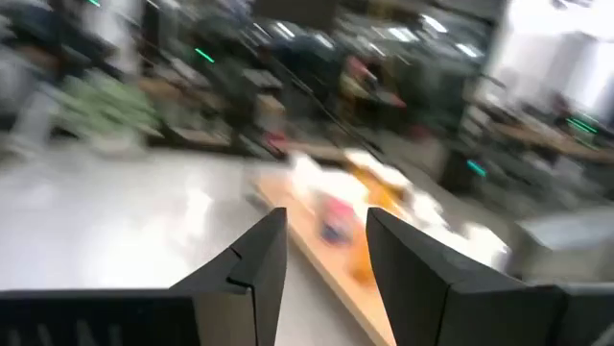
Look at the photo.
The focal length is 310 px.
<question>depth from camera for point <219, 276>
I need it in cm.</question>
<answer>6.1 centimetres</answer>
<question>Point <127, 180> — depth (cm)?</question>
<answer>63.4 centimetres</answer>
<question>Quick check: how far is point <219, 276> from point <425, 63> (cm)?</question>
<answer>331.9 centimetres</answer>
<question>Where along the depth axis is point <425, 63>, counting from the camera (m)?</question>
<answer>2.982 metres</answer>
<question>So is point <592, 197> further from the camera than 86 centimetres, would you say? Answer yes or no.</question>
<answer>yes</answer>
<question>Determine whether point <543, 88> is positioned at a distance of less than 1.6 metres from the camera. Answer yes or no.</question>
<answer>no</answer>
